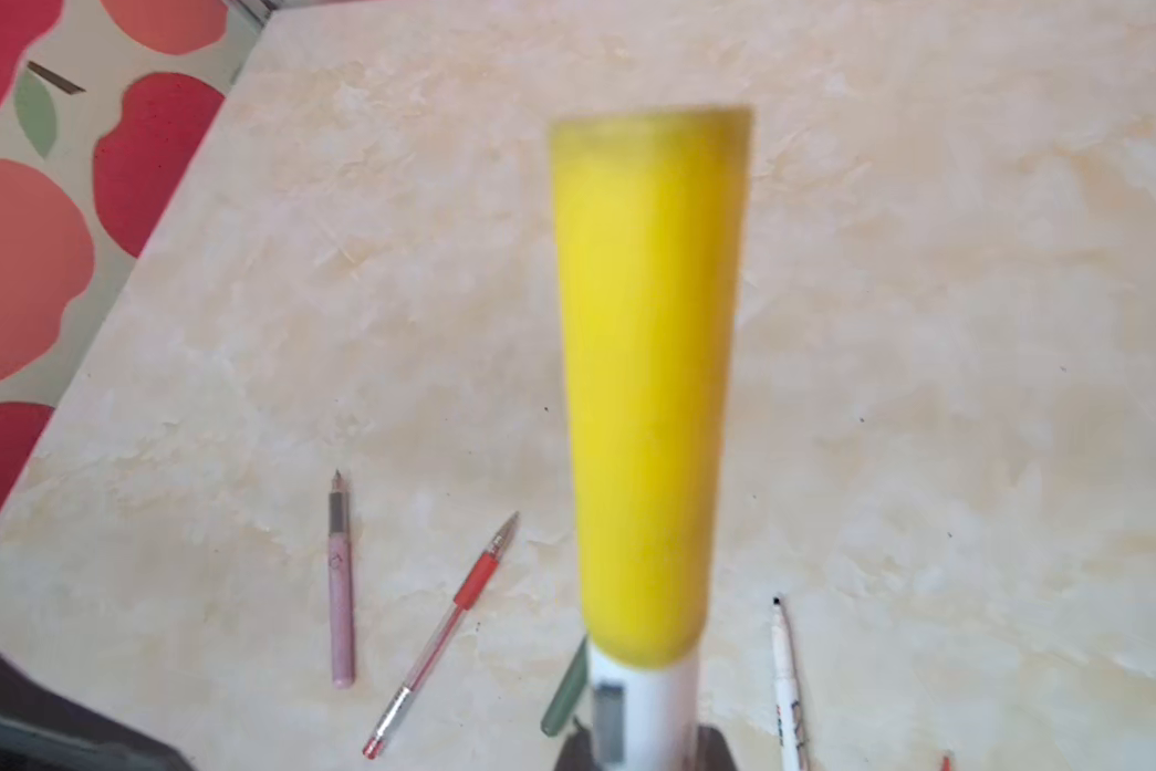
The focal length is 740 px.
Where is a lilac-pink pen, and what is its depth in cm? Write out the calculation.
Position in the image: (336, 503)
Edge pixels: (337, 471), (343, 687)
Size in the image = √((343 - 337)² + (687 - 471)²) = 216 px
Actual size ≈ 12.3 cm
Depth = focal length · actual size / size in the image = 740 · 12.3 / 216 = 42.1 cm
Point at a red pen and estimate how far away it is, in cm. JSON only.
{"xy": [485, 563], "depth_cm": 40.7}
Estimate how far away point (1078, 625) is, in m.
0.30
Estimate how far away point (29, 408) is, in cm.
66.9
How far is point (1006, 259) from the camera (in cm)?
37.0
